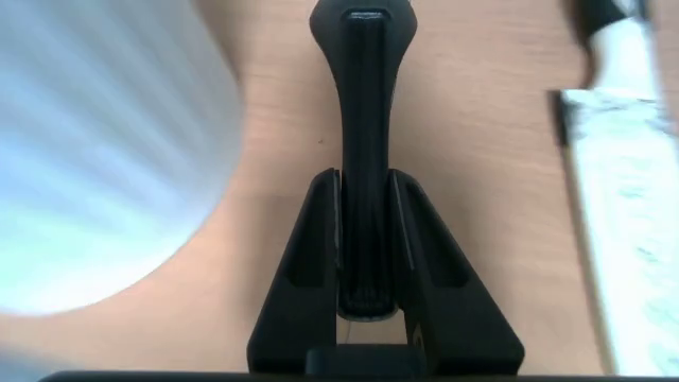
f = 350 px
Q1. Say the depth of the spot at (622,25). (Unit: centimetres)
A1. 19.0

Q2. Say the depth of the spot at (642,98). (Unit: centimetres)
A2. 17.5

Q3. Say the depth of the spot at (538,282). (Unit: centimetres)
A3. 15.1

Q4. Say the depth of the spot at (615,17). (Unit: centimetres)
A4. 19.2

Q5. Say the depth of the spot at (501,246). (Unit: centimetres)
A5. 15.8

